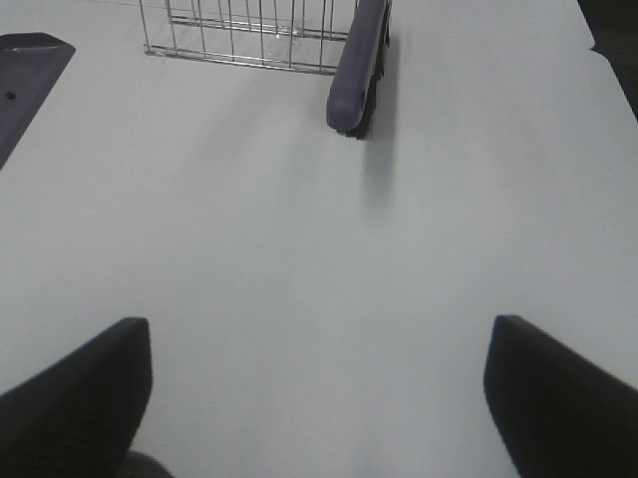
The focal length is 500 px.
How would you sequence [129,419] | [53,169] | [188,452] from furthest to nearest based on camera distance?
[53,169]
[188,452]
[129,419]

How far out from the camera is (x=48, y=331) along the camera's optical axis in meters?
0.382

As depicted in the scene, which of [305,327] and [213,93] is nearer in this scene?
[305,327]

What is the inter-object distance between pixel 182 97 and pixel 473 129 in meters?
0.335

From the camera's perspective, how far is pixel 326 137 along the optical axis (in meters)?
0.545

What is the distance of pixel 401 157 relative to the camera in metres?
0.528

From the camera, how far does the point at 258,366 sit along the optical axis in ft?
1.215

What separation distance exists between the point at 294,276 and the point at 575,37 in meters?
0.554

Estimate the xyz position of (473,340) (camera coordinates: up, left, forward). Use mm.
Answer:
(-92, -119, 390)

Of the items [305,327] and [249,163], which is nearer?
[305,327]

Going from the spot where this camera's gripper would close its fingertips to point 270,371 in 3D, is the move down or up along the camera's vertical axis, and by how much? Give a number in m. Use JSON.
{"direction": "down", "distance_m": 0.079}

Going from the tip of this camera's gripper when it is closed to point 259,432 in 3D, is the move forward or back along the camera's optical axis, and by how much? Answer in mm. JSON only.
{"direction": "forward", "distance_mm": 220}

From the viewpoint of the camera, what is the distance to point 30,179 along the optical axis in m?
0.489

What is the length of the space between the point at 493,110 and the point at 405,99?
10.3 cm

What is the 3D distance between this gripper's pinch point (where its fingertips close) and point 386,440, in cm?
25.2

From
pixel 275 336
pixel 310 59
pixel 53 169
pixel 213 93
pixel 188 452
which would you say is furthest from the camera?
pixel 310 59

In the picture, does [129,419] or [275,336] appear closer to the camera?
[129,419]

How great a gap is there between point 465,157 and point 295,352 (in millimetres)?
283

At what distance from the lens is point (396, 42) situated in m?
0.677

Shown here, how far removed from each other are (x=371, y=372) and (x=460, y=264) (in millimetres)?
132

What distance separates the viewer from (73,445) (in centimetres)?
8.4

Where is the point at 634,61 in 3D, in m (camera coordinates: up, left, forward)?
(0.217, -0.424, 0.678)

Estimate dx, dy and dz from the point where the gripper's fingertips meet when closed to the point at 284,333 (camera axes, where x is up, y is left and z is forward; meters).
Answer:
(-0.056, 0.027, 0.269)

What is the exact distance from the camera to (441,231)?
46.2 cm

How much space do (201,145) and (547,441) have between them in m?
0.482

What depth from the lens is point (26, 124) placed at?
21.36 inches

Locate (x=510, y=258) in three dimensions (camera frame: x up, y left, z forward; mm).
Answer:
(-32, -169, 443)
